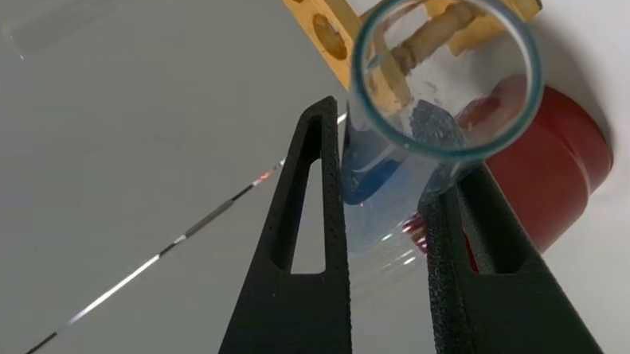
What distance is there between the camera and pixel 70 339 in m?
0.390

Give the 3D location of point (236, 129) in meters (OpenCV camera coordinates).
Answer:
(-0.062, -0.039, 0.416)

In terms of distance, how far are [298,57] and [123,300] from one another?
0.234 m

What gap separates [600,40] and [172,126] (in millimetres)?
304

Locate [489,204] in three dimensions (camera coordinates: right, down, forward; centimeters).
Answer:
(3.3, 0.5, 9.5)

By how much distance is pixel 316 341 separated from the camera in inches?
2.95

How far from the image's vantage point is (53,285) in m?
0.387

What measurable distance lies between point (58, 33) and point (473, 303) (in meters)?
0.397

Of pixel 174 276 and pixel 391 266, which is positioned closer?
pixel 174 276

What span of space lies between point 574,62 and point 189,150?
0.283 metres

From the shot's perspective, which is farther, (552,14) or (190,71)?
(190,71)

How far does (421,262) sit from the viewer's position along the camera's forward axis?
45.3 centimetres

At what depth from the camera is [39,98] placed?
1.256 ft

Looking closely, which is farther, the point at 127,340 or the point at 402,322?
the point at 402,322

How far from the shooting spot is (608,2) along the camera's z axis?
0.196 metres

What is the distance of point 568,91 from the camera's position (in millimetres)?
248

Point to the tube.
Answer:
(378, 169)

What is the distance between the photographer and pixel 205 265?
411 millimetres
